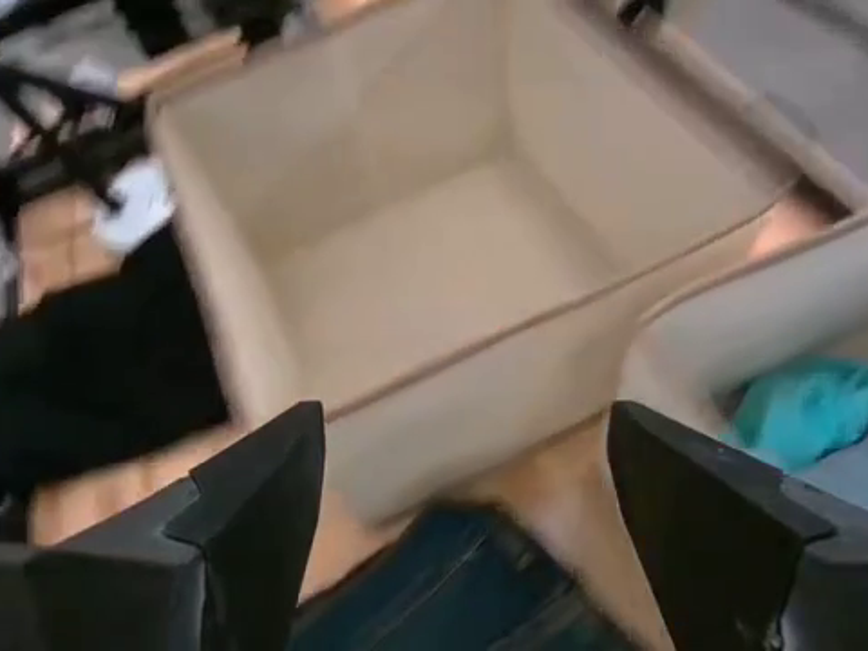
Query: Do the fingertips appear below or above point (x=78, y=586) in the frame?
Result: Above.
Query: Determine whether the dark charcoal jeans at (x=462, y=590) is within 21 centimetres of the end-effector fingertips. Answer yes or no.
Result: No.
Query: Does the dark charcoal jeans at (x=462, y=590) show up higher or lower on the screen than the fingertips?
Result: Lower.
